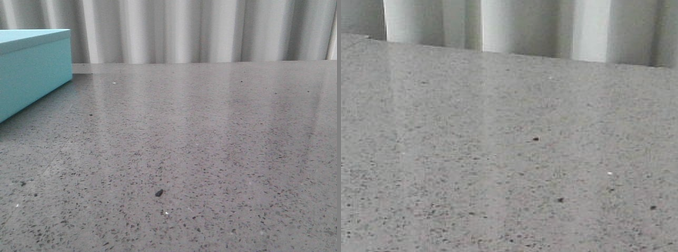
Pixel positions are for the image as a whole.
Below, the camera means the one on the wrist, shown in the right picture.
the point at [427, 244] depth: 32.2 cm
the point at [579, 154] compared to the point at [494, 51], nearer: the point at [579, 154]
the point at [631, 49] / the point at [358, 59] distance: 30.3 cm
lens-to-point at [520, 31] distance: 64.7 cm
the point at [358, 59] z-depth: 62.7 cm
the point at [669, 114] or the point at [631, 49] nearer camera: the point at [669, 114]
